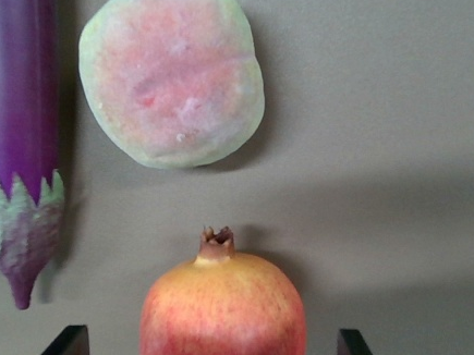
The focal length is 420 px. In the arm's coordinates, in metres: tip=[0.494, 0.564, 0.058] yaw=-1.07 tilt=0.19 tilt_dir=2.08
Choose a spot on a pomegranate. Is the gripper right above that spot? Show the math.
Pomegranate: pixel (222, 343)
Spot straight below the gripper: (216, 336)
Gap right in the image ≈ 0.003 m
Gap up in the image ≈ -0.001 m
Image right, in the arm's axes = (cos(yaw), sin(yaw)) = (cos(-1.07), sin(-1.07)) = (0.480, -0.877)
Image up, in the arm's axes = (-sin(yaw), cos(yaw)) = (0.877, 0.480)
Move = gap right × image right + gap up × image up = 0.003 × (0.480, -0.877) + (-0.001) × (0.877, 0.480) = (0.001, -0.003) m
New position = tip + move = (0.494, 0.564) + (0.001, -0.003) = (0.495, 0.561) m
Length of the move = √(0.001² + (-0.003)²) = 0.003 m
Lined up (within 0.02 m)? 0.003 < 0.02, so yes
